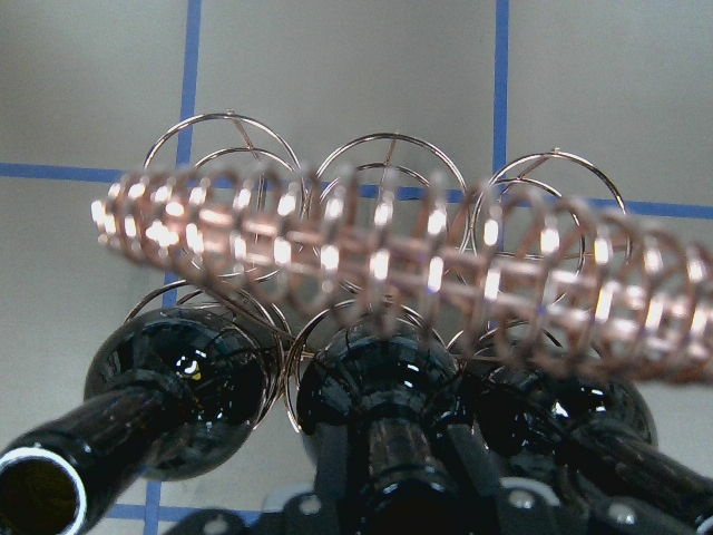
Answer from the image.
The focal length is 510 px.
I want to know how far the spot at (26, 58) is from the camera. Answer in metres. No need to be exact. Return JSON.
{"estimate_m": 0.38}

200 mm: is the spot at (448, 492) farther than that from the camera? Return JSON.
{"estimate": false}

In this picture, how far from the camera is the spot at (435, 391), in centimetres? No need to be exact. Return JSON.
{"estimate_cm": 20}

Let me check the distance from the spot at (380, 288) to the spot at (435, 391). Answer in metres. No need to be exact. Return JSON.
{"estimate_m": 0.06}

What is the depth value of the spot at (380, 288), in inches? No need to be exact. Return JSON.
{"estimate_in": 7}

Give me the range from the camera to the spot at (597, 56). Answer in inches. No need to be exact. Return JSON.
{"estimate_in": 16}

